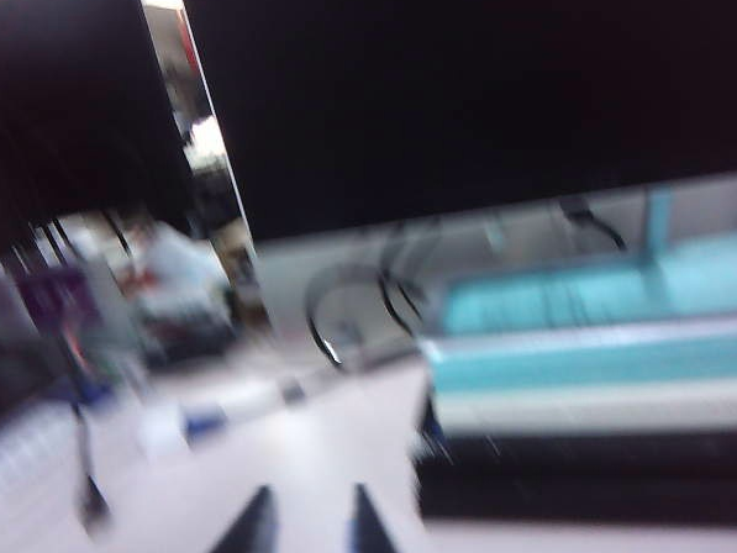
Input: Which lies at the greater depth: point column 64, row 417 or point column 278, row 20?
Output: point column 64, row 417
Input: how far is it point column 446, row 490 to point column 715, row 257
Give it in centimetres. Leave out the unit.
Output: 27.9
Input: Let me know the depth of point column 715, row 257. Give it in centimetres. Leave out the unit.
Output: 44.2
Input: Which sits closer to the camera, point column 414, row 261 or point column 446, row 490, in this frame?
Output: point column 446, row 490
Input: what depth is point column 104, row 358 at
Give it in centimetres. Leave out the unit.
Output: 76.3
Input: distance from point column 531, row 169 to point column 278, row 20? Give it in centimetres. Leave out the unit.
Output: 20.6
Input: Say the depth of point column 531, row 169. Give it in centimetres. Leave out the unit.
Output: 40.4
